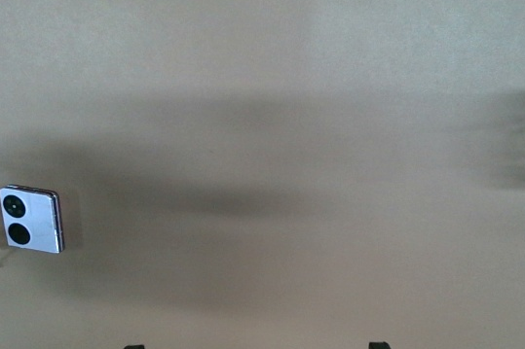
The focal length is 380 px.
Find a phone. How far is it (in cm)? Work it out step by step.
Position in the image: (30, 210)
Endpoints: (28, 186), (35, 249)
Apparent span = √((35 − 28)² + (249 − 186)²) = 63 px
Actual span ≈ 8.7 cm
Depth = focal length × actual span ÷ apparent span = 380 × 8.7 ÷ 63 = 52.5 cm
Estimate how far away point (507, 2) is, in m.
0.35
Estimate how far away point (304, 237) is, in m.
0.46
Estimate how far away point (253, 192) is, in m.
0.45
